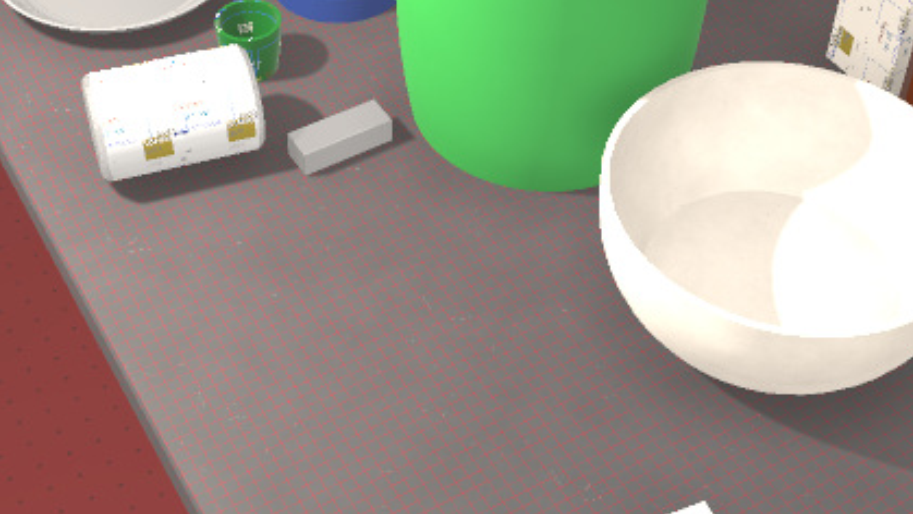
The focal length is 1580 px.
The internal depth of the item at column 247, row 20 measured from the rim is 3.6 cm.
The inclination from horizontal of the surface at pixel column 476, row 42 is 89°.
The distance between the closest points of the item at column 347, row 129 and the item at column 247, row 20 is 7.5 cm.
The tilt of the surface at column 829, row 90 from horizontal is 88°.
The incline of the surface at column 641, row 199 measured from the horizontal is 61°.
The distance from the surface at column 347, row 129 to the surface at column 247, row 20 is 13.4 cm.
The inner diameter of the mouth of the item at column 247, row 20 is 4.2 cm.
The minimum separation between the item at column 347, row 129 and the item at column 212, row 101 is 1.6 cm.
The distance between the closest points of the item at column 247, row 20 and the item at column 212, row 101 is 1.6 cm.
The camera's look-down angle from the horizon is 48°.
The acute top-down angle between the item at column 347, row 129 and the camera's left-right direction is 32°.
